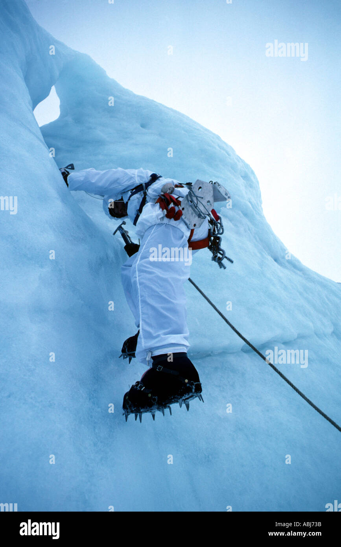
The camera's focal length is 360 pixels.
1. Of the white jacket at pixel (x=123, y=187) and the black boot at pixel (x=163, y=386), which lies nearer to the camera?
The black boot.
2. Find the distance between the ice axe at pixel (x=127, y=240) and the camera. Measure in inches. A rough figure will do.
Approx. 82 in.
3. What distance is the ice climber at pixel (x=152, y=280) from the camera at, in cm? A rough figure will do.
Approx. 146 cm.
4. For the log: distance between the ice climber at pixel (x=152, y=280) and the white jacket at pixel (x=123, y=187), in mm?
Approx. 683 mm.
